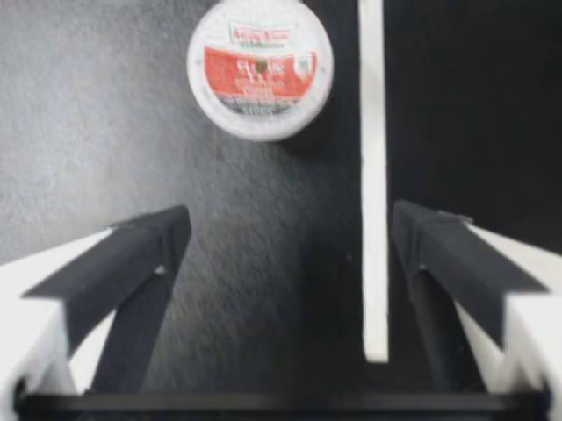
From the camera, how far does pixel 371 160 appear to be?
0.224m

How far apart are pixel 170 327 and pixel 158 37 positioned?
120 millimetres

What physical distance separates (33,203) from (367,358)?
0.492 feet

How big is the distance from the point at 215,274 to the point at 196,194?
3.4 cm

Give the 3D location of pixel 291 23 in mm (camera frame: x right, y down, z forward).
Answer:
(4, -65, 185)

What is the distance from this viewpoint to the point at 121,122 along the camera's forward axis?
9.08 inches

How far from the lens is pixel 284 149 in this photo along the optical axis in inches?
8.90

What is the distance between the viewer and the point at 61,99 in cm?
23.3

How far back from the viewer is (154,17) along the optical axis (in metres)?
0.232

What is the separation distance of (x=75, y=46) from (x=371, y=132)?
0.421 feet

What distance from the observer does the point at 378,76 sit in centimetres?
22.5

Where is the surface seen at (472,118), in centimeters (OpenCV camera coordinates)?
(7.7, -4.0, 22.3)

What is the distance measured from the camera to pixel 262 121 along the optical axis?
18.8 centimetres

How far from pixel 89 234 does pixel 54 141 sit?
42mm

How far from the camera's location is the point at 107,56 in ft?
0.763

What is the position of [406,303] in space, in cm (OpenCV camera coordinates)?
(5.0, 3.3, 22.1)

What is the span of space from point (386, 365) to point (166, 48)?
0.514ft

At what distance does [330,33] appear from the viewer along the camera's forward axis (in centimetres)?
22.7
